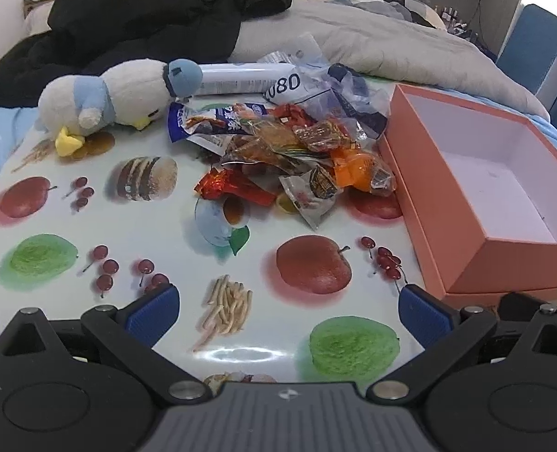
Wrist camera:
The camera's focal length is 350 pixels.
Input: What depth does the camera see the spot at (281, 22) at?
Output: 72.0 centimeters
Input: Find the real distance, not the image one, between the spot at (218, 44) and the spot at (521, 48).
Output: 171.5 centimeters
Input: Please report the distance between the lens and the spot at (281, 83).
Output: 58.3 centimeters
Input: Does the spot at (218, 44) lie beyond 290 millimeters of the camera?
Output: yep
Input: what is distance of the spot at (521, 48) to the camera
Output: 134.8 centimeters
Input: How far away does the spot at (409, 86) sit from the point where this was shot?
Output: 49.7 centimeters
